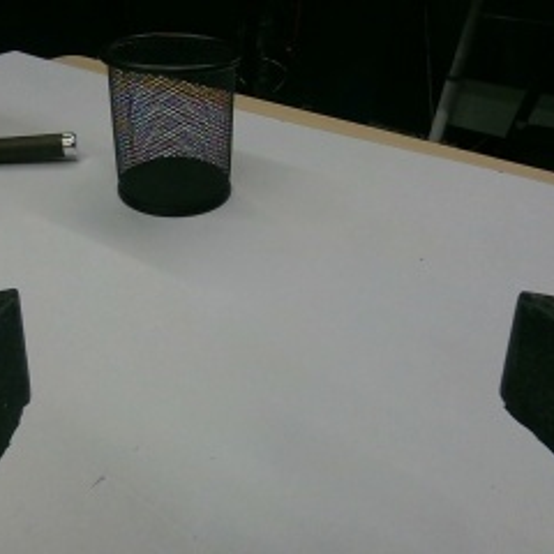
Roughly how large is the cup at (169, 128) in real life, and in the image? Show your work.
True size ~ 12.5 cm
Edge pixels: (169, 33), (169, 215)
Size in pixels = 215 - 33 = 182 px
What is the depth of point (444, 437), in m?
0.208
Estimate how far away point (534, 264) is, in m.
0.310
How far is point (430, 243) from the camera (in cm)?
32.5
